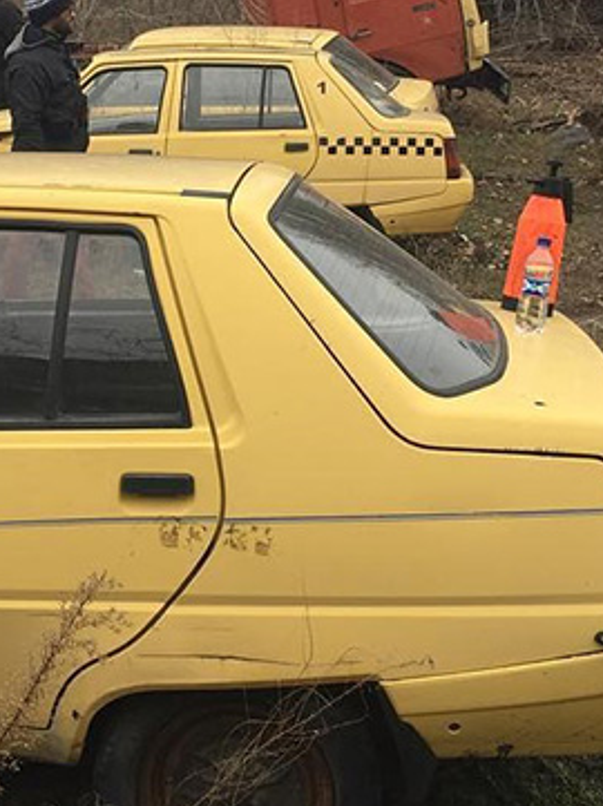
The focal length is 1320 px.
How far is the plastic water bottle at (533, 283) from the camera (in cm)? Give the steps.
Endpoints: (545, 237), (528, 330)
Real size ≈ 30.3 cm
Size in the image = sqrt((545 - 528)^2 + (330 - 237)^2) = 95 px
Distance = focal length * real size / size in the image = 1320 * 30.3 / 95 = 421.0 cm
